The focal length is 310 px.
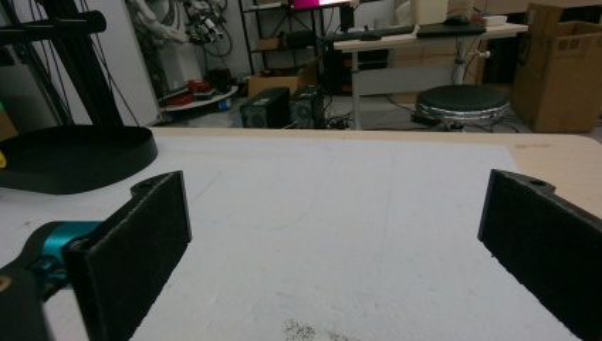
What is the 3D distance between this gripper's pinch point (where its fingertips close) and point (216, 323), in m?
0.14

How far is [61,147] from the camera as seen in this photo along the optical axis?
537 mm

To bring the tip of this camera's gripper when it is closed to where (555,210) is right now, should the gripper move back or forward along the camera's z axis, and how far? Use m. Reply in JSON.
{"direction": "back", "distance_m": 0.047}

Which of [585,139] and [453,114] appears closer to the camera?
[585,139]

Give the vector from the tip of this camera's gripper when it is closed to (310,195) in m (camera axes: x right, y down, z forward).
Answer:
(0.001, 0.019, 0.202)

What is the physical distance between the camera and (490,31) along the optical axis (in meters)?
1.26

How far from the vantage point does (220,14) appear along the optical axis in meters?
2.99

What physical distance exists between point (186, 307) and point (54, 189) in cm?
28.6

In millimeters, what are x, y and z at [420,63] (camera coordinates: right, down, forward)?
(857, -760, 2188)

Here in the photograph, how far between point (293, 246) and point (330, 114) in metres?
2.36

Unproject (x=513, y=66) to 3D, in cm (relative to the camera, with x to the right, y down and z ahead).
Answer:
(154.7, -75.7, 222.8)

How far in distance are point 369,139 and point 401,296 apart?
25.1 centimetres

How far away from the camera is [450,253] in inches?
8.84

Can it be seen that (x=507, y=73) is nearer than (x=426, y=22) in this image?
No

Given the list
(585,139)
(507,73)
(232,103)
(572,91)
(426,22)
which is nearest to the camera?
(585,139)

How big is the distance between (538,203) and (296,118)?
1817mm

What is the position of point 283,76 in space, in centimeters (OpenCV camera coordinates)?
(-15.8, -85.6, 281.1)

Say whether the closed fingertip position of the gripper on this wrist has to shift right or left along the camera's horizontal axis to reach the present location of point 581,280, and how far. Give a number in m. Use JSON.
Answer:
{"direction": "right", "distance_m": 0.048}

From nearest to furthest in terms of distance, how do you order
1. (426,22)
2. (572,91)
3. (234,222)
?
(234,222), (426,22), (572,91)

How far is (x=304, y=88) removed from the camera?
2.01 m

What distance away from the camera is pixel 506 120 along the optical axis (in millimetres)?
2072

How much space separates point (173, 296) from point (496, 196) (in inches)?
8.44

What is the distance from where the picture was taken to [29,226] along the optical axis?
12.78 inches

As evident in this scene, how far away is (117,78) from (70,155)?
2113mm

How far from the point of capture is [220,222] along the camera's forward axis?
0.29 meters

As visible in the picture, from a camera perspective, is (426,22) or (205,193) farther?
(426,22)

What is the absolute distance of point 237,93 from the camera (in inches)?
126.81
